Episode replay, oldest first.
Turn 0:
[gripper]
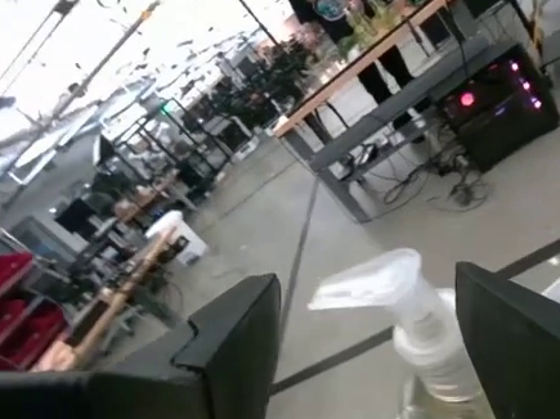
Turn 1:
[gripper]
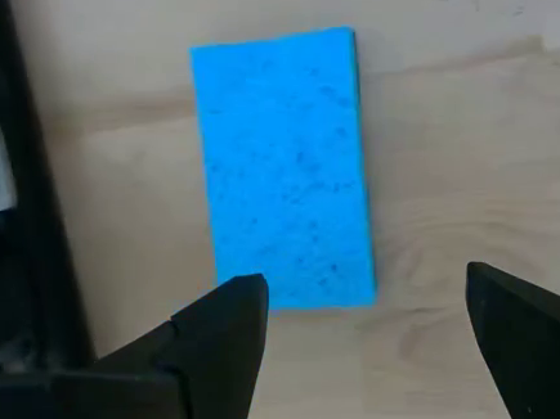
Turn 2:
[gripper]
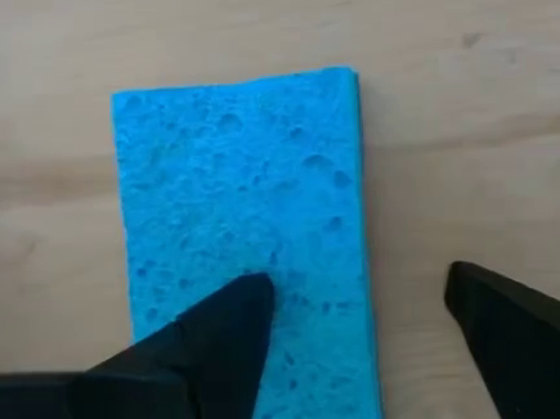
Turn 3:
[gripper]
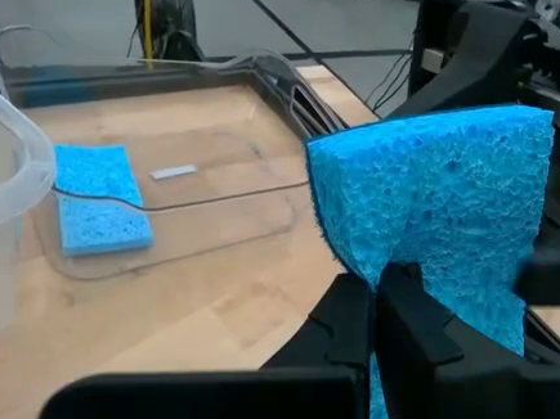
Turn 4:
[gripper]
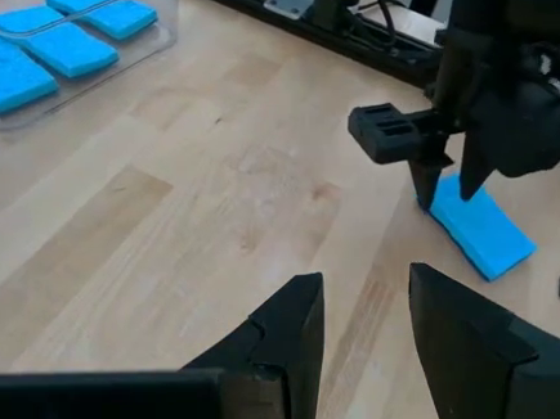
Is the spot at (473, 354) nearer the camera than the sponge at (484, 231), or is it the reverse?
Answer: spot at (473, 354)
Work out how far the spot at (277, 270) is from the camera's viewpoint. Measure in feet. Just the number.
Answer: 1.1
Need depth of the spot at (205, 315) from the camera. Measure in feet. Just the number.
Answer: 1.0
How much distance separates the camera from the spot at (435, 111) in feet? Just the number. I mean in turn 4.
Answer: 1.0
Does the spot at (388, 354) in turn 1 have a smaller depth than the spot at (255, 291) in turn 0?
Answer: Nope.
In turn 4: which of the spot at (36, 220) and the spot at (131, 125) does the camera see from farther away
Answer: spot at (131, 125)
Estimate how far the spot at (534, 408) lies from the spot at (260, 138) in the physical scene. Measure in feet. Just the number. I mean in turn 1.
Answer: 0.4
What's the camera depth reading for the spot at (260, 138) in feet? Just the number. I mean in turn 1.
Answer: 0.5
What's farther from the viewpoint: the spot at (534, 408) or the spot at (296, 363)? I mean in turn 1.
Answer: spot at (296, 363)
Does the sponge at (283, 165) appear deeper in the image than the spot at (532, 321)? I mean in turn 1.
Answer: Yep.
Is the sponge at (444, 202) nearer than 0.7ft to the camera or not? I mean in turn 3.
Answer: Yep.
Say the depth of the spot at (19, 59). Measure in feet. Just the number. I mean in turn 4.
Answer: 1.4
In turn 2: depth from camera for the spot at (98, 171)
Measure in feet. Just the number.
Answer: 0.4
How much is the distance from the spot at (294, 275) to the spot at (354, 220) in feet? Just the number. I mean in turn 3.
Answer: 1.0
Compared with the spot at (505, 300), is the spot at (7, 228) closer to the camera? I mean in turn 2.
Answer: Nope.
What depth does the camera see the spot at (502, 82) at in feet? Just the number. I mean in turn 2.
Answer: 0.3
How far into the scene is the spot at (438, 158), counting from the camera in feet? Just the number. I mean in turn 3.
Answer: 0.3
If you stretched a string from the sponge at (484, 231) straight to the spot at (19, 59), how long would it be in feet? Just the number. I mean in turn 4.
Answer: 1.5
